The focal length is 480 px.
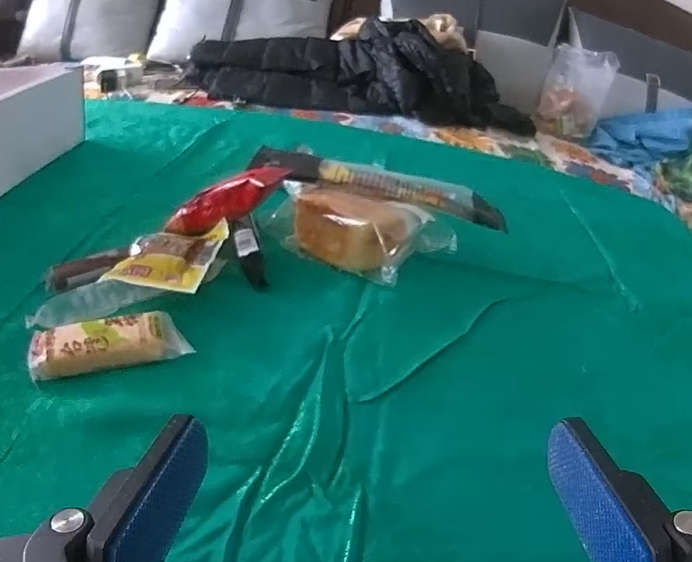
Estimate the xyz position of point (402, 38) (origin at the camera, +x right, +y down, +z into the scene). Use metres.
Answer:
(0.124, -0.561, 1.013)

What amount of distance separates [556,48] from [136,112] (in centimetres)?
122.3

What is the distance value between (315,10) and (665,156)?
3.767ft

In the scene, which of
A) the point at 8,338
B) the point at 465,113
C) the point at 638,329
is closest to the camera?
the point at 8,338

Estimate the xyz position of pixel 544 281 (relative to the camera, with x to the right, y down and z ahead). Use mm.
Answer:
(176, -1, 404)

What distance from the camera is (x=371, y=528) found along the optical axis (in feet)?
0.656

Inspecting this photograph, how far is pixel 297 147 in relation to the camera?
0.595 metres

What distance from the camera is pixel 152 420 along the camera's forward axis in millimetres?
232

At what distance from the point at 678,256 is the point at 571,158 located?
638 millimetres

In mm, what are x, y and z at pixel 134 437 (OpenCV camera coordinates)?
(-109, 79, 221)

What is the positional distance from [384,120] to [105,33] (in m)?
1.024

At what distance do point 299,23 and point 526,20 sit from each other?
2.227 feet

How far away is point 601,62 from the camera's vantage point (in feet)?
3.841

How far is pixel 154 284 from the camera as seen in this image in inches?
11.16

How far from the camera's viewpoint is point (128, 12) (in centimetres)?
129.1

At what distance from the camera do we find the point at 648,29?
4.113 ft

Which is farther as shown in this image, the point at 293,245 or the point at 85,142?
the point at 85,142

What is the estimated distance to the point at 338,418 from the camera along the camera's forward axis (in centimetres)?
25.2

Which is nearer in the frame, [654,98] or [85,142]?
[85,142]

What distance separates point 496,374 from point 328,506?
0.479ft

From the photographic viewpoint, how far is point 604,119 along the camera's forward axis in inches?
48.99

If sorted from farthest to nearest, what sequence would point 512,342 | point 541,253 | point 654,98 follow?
point 654,98 → point 541,253 → point 512,342

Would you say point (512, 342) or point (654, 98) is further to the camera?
point (654, 98)
